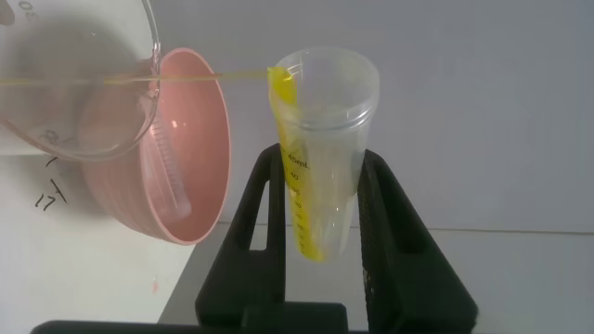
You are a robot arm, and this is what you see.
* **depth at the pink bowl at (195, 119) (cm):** 28.3
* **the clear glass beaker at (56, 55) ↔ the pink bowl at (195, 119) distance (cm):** 11.2
